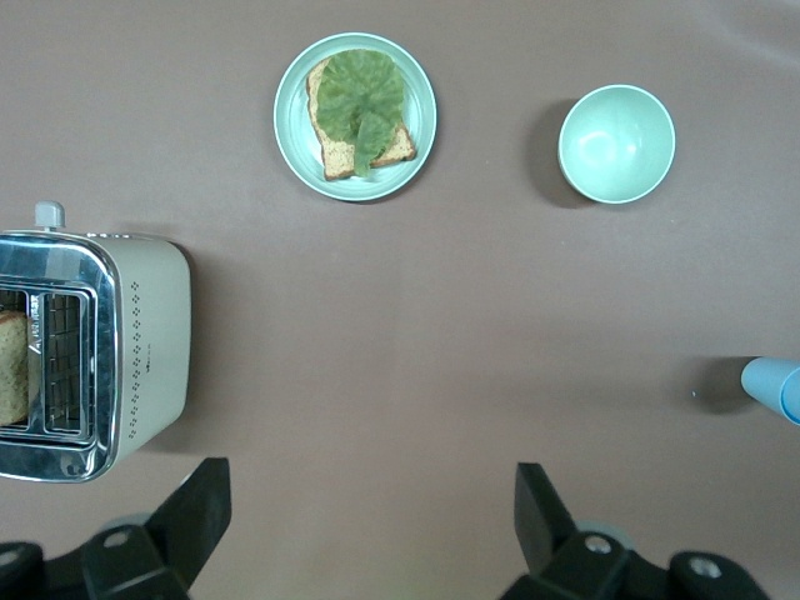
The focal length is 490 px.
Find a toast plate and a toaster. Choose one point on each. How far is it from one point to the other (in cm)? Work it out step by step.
Toast plate: at (298, 143), depth ≈ 60.2 cm
Toaster: at (95, 305), depth ≈ 46.1 cm
Offset in the image plane ≈ 26.0 cm
Depth offset = 60.2 - 46.1 = 14.1 cm
Straight-line distance = √(offset in the image plane² + depth offset²) = √(26.0² + 14.1²) = 29.6 cm
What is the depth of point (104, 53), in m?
0.604
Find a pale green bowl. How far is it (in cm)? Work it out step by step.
Pixel: (618, 131)
Opposite edges: (616, 85), (616, 203)
Size in pixels = 203 - 85 = 118 px
Physical size ≈ 13.5 cm
Depth = focal length · physical size / size in pixels = 490 · 13.5 / 118 = 56.1 cm
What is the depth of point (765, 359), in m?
0.628
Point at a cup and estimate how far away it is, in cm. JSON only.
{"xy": [770, 380], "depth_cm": 58.5}
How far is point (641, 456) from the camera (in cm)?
66.0
